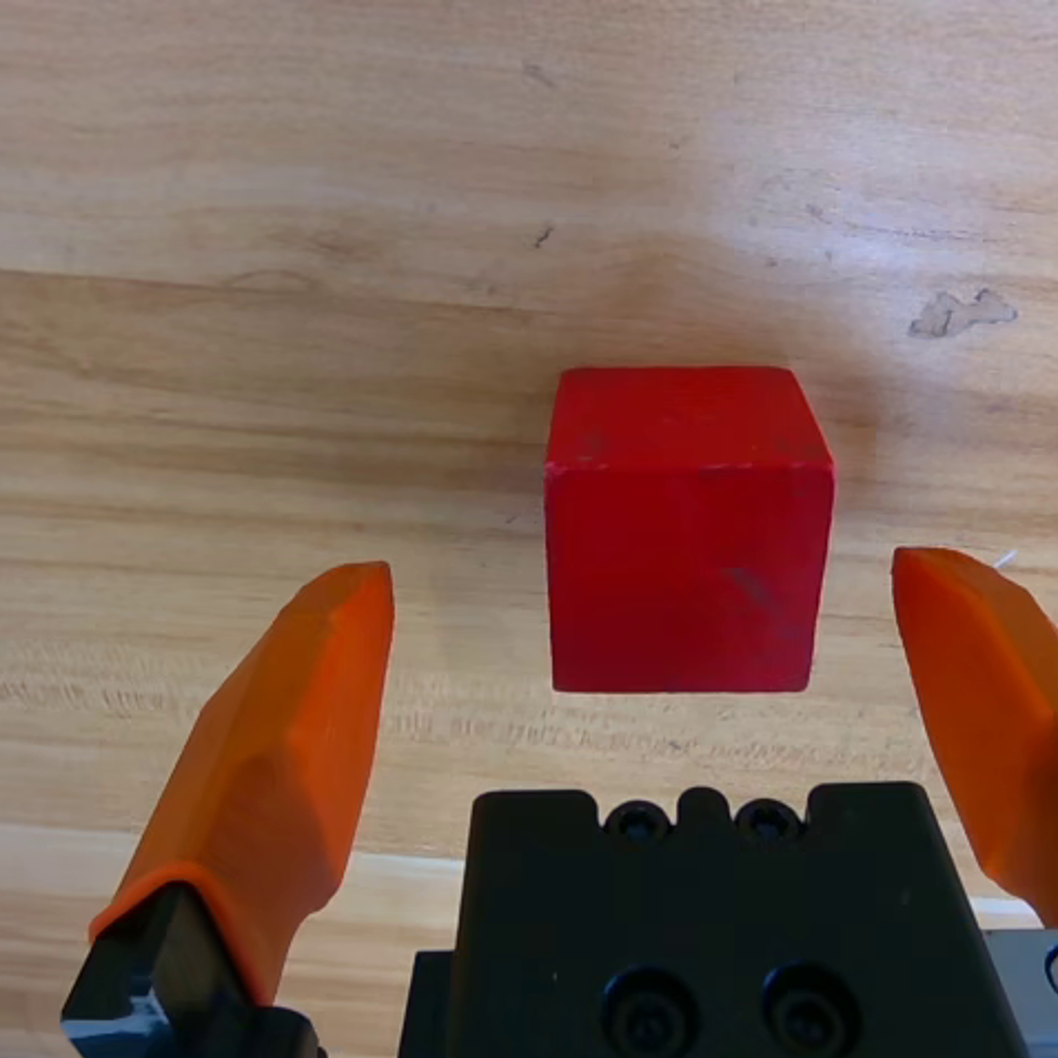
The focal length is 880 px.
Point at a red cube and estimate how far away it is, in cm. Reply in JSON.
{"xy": [688, 477], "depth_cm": 11.8}
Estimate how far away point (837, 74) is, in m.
0.129
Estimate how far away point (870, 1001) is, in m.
0.062
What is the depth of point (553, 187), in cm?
13.8
